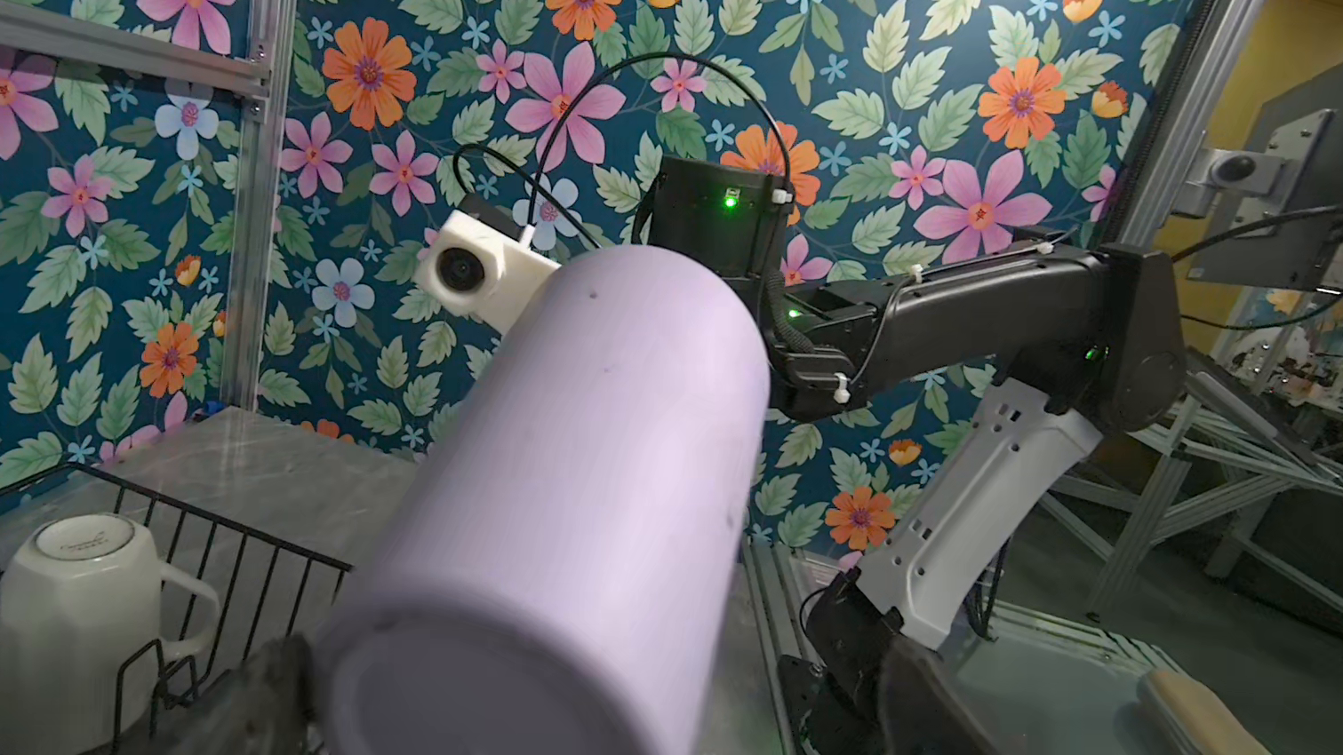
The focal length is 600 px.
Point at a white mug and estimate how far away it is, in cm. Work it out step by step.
Location: (81, 582)
Opposite edges: (4, 572), (143, 711)
Apparent size = √((143 − 4)² + (711 − 572)²) = 197 px
True size ≈ 11.5 cm
Distance = focal length × true size / apparent size = 600 × 11.5 / 197 = 35.0 cm
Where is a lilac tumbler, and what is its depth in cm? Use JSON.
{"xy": [519, 637], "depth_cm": 8.1}
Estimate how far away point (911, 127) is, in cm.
68.6
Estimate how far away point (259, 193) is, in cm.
76.9
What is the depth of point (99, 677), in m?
0.345
